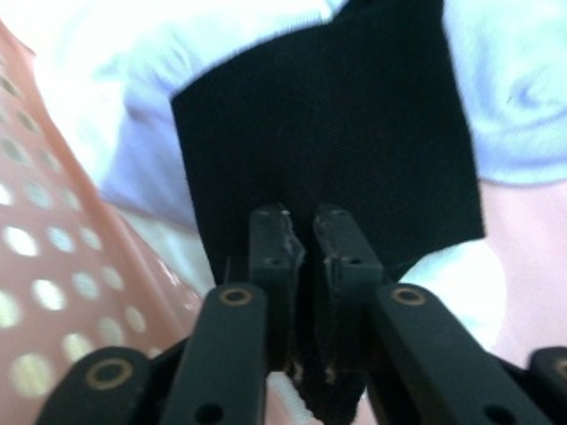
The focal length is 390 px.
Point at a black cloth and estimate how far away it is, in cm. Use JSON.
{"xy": [323, 119], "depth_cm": 12.3}
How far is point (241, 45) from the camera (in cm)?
13.2
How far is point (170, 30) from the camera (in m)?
0.13
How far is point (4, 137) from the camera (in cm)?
11.4
